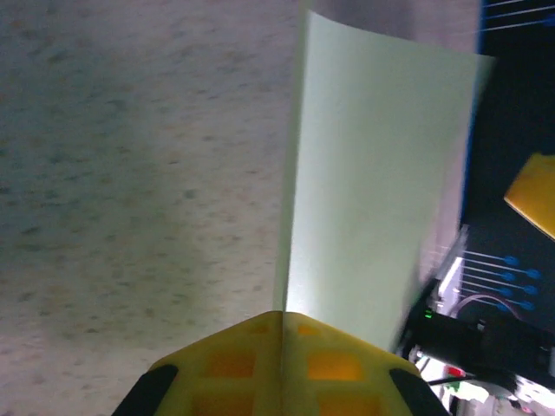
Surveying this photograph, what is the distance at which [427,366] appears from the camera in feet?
1.64

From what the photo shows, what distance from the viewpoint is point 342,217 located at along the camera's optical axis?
0.26 metres

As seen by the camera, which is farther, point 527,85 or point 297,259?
point 527,85

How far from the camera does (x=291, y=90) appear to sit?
0.627 ft

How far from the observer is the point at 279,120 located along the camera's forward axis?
187 mm

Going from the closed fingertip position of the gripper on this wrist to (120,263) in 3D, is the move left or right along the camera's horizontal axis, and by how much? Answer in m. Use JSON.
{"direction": "left", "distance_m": 0.061}

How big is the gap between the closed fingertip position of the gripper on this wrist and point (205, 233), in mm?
76

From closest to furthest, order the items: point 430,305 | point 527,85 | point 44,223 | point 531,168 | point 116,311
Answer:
point 44,223
point 116,311
point 531,168
point 430,305
point 527,85

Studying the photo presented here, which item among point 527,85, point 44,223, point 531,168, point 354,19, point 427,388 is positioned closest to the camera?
point 427,388

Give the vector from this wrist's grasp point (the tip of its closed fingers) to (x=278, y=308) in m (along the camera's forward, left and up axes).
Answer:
(0.121, 0.000, -0.030)

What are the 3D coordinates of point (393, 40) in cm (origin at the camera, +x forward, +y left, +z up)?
(28.9, -10.0, 14.4)

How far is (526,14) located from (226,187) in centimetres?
65.8

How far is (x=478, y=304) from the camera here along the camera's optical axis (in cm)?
72.8

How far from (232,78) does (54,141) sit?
0.08m

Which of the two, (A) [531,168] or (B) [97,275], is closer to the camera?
(B) [97,275]

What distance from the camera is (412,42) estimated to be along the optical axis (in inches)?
12.74

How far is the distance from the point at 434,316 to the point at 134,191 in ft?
1.52

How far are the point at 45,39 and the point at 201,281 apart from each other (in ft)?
0.36

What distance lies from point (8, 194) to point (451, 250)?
2.159 ft

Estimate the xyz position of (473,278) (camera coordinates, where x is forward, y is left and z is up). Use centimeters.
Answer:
(72.2, -42.4, -15.3)

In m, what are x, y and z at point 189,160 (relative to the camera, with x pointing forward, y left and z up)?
(0.145, 0.038, 0.020)

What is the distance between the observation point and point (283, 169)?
0.641 feet

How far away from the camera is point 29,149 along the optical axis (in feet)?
0.33

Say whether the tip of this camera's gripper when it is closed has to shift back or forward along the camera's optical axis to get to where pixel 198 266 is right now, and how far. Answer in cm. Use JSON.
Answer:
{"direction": "forward", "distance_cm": 6.4}

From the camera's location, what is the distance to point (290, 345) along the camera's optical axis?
0.07m

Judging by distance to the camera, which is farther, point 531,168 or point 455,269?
point 455,269

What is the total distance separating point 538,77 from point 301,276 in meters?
0.61
